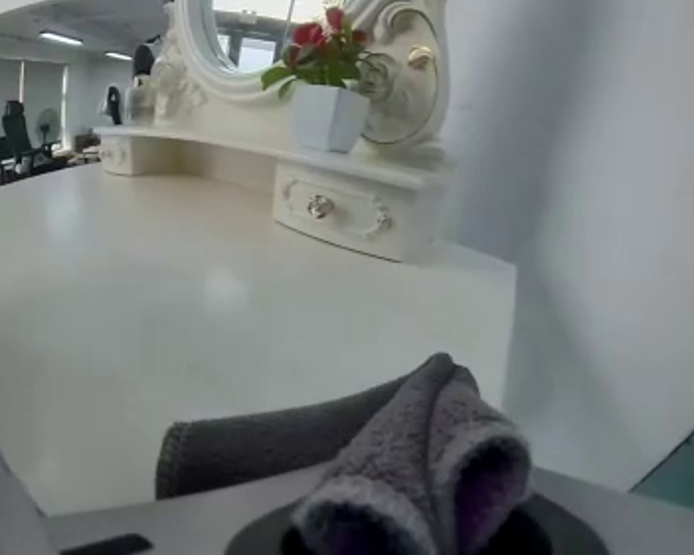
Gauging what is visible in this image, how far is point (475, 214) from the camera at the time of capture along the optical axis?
584mm

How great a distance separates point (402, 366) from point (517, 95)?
1.967 ft

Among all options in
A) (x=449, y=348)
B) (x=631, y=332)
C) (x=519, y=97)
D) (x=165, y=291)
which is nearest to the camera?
(x=449, y=348)

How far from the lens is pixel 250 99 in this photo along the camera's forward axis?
18.23 inches

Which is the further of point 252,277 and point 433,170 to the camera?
point 433,170

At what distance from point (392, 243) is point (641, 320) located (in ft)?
1.055

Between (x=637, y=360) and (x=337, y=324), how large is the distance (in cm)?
37.1

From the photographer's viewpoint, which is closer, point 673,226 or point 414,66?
point 673,226

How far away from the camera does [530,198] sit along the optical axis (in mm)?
478

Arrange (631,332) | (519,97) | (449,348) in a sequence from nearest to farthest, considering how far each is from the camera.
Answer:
(449,348)
(631,332)
(519,97)

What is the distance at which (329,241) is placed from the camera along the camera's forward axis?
337mm

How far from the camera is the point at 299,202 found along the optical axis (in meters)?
0.336

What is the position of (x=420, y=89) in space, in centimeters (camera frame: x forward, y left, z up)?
(33.7, -8.0, 23.7)

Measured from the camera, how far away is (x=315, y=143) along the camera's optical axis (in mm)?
330

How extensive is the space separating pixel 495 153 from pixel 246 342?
584 mm

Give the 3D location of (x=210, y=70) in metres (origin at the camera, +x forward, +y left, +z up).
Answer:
(0.488, 0.260, 0.371)

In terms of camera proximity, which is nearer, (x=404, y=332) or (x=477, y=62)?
(x=404, y=332)

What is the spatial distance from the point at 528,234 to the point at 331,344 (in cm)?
46.6

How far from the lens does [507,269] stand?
352mm

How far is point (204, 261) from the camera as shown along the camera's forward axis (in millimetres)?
270

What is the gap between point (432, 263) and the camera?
329 millimetres

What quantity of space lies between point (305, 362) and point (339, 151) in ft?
0.844

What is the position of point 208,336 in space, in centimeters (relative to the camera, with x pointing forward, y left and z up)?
(18.6, 8.8, -3.6)
